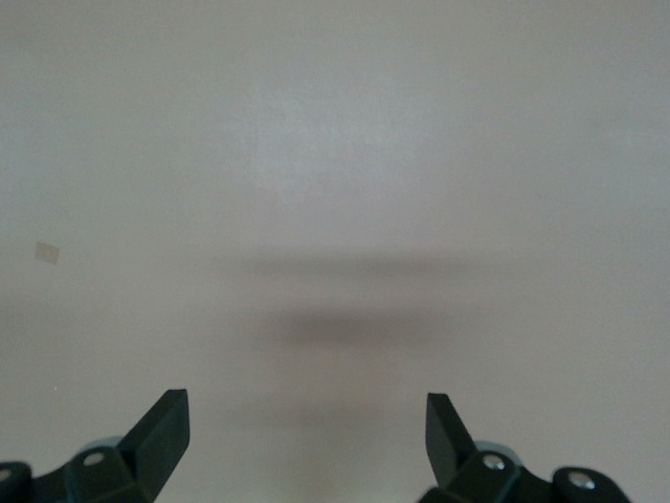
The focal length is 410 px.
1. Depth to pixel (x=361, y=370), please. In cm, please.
56.6 cm
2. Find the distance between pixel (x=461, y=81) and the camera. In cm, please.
51.0 cm
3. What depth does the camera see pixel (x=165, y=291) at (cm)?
54.8 cm
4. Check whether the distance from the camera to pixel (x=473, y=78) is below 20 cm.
no
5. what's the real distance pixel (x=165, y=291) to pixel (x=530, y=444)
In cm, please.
56.2 cm
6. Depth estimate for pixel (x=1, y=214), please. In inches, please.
20.9 in
